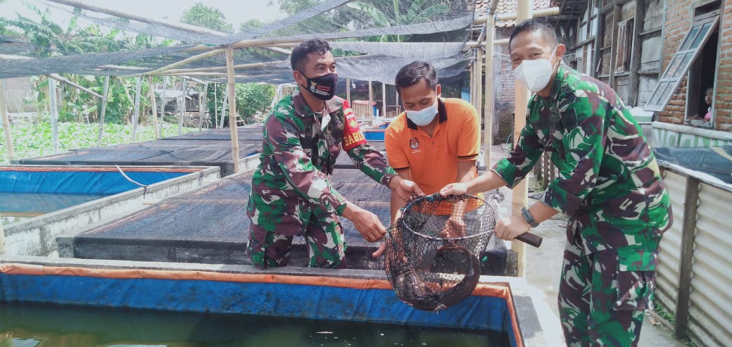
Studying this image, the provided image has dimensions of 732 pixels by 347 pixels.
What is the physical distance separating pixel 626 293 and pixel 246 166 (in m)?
7.81

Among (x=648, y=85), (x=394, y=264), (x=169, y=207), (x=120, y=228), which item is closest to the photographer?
(x=394, y=264)

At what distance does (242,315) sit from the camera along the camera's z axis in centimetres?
294

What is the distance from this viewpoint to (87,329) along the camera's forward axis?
2926 millimetres

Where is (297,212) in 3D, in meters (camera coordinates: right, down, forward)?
(-0.40, 0.23, 2.70)

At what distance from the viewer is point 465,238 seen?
1874 mm

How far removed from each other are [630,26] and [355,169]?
18.1 feet

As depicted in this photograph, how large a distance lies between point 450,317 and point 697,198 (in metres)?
1.69

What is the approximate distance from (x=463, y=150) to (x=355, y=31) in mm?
3405

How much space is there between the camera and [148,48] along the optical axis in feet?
19.0

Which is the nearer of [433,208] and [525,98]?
[433,208]

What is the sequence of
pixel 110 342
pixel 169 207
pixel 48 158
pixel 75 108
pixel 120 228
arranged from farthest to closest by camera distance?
pixel 75 108 → pixel 48 158 → pixel 169 207 → pixel 120 228 → pixel 110 342

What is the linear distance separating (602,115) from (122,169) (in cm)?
761

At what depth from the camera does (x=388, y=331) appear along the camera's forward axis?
9.04ft

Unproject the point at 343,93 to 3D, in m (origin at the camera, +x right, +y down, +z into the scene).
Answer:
(-1.07, -3.76, 21.47)

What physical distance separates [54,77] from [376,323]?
8535mm

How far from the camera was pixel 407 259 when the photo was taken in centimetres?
229

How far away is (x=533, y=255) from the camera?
4652mm

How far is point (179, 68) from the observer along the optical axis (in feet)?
29.4

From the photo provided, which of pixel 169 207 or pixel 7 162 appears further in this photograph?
pixel 7 162

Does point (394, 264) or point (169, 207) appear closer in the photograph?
point (394, 264)

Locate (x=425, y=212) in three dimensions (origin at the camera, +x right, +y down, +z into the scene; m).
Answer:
(0.31, 0.20, 2.41)

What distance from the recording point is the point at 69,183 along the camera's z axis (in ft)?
25.3
